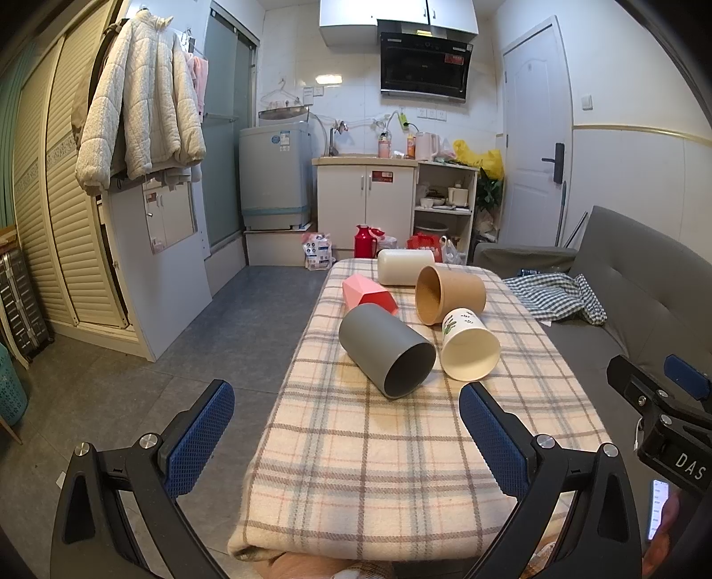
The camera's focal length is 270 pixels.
> What distance is point (447, 92) from the camera at, in feet?
5.4
> Distance of the plaid cloth at pixel (378, 468) from the lens, in feet?
0.7
> Tell me how far into the scene point (160, 365) sits, measured from the camera. Give it in feet.
3.4
